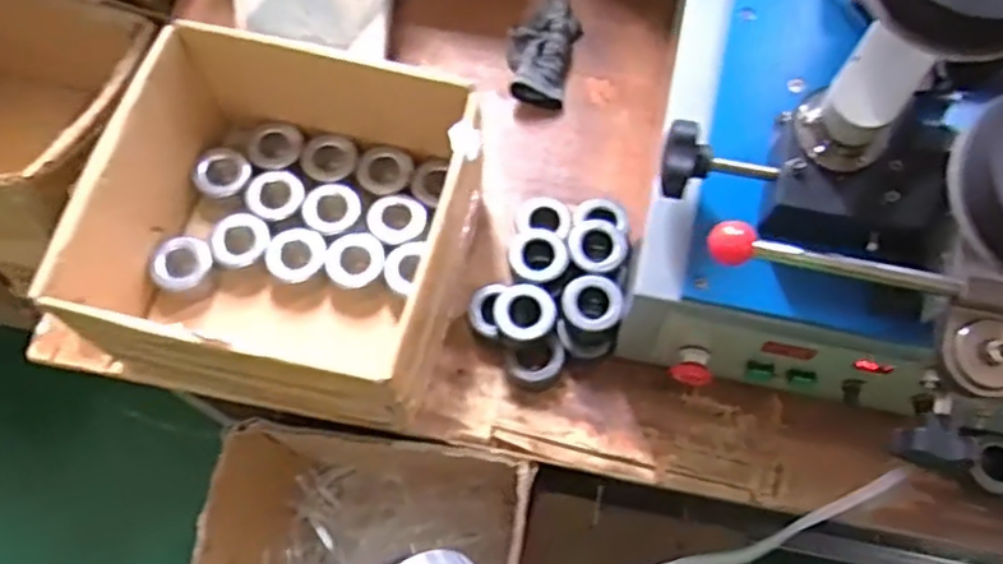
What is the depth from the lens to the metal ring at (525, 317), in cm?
82.9
